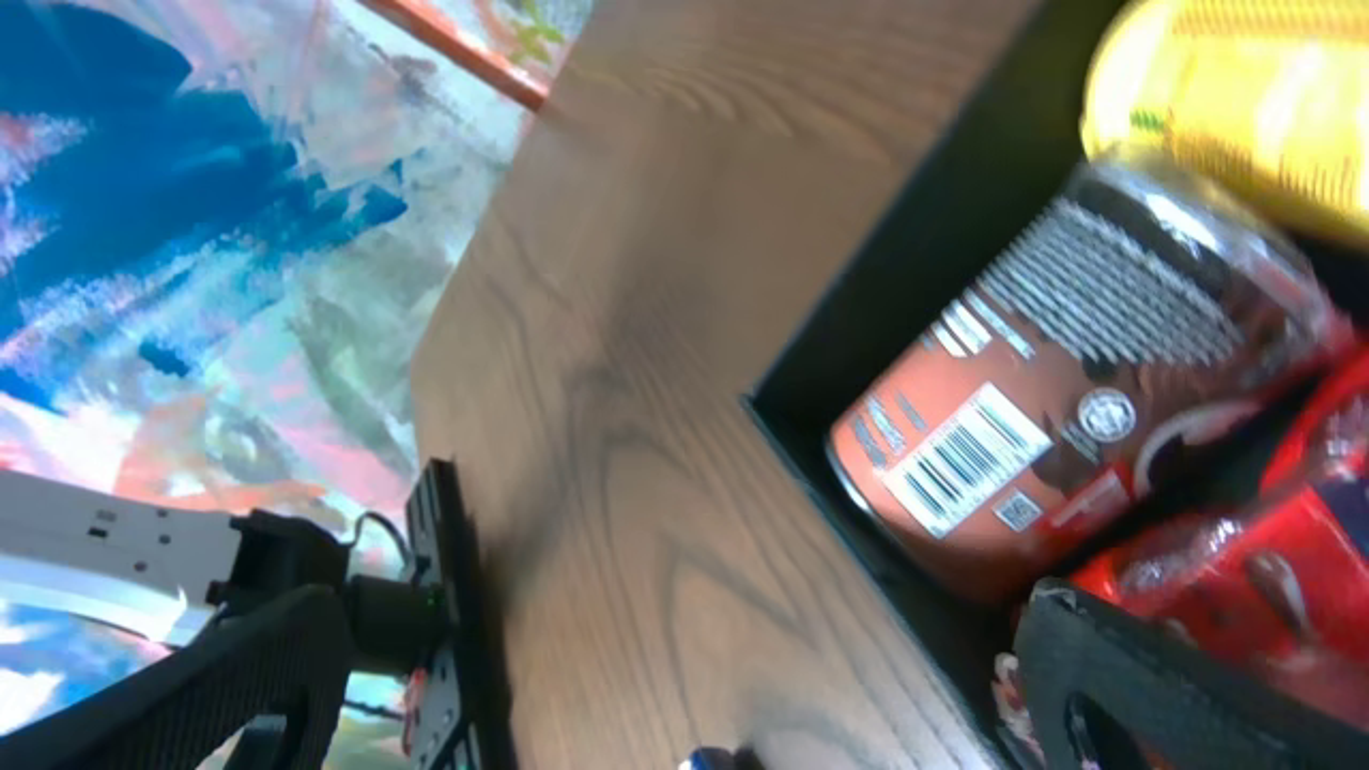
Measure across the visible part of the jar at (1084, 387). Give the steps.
Physical size ≈ 6.3 cm
Endpoints: (995, 262), (1153, 483)
Size in pixels = √((1153 − 995)² + (483 − 262)²) = 272 px
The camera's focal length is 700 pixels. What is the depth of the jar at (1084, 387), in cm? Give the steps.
Depth = focal length × physical size / size in pixels = 700 × 6.3 / 272 = 16.2 cm
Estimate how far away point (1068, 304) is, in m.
0.16
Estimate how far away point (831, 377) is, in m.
0.22
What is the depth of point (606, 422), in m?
0.46
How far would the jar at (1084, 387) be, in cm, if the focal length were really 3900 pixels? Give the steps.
Depth = focal length × physical size / size in pixels = 3900 × 6.3 / 272 = 90.3 cm
